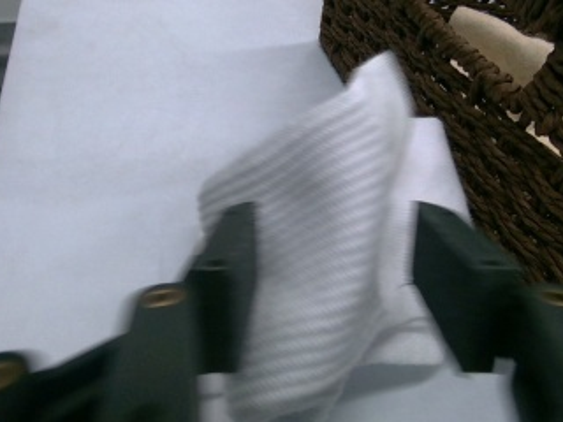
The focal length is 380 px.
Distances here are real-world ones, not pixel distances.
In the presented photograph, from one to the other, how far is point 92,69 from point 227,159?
0.378 ft

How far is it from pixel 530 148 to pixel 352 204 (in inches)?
3.16

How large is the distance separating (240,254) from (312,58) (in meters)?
0.221

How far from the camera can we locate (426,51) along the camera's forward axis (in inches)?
6.68

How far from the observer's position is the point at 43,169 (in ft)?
0.627

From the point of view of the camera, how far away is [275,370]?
0.089m

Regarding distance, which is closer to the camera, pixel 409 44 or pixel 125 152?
pixel 409 44

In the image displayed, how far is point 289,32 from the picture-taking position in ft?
0.933

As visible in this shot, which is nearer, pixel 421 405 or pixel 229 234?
pixel 229 234

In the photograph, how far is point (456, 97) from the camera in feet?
0.513

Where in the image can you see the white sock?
(319,264)

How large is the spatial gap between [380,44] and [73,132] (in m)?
0.171

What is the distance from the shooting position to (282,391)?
0.088 metres

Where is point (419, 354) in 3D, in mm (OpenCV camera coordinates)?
(45, 47, 123)

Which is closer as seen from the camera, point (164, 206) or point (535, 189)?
point (535, 189)

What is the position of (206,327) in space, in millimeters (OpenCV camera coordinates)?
(-14, 22, 73)

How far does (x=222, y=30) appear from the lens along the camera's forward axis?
27.9 centimetres

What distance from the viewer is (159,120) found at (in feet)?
0.714
